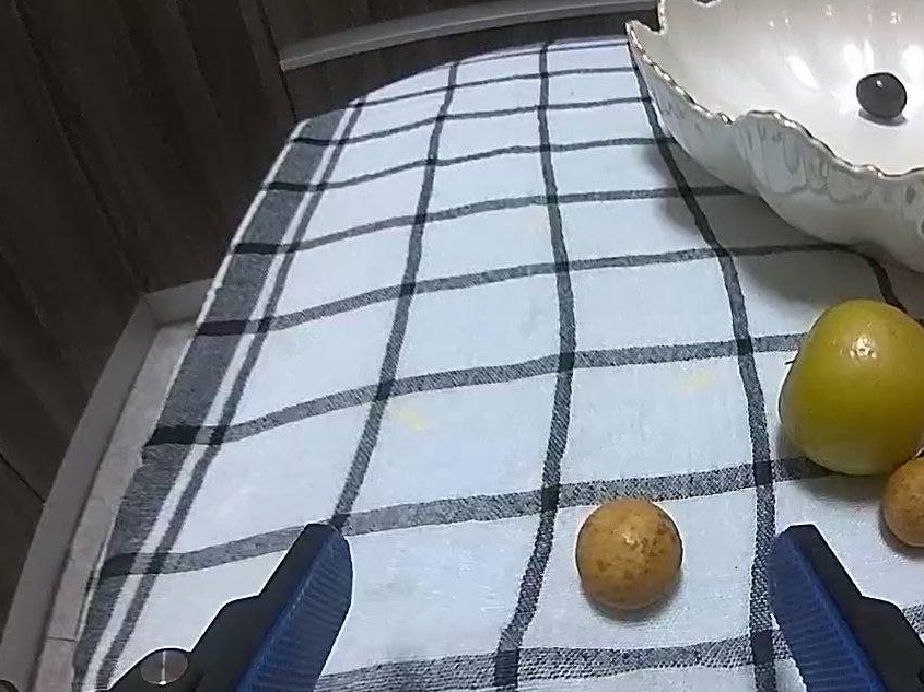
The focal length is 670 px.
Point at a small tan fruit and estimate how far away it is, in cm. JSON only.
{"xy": [630, 542], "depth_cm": 14.7}
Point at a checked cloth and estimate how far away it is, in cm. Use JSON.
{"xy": [484, 311], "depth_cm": 24.3}
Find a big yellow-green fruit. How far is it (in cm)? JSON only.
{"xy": [861, 399], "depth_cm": 15.2}
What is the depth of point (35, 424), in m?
0.69
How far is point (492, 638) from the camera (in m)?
0.15
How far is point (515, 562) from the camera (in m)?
0.17
